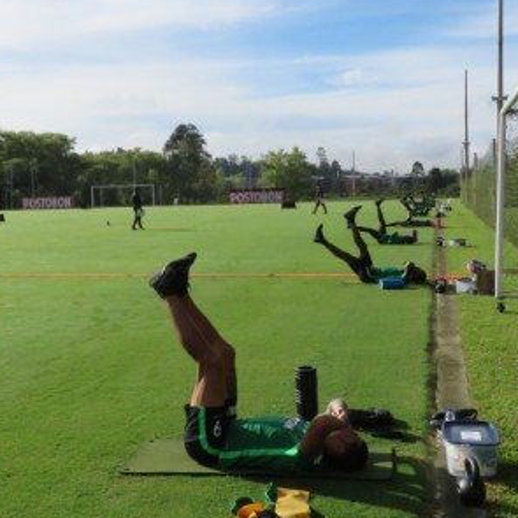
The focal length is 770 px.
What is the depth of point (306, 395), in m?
5.15
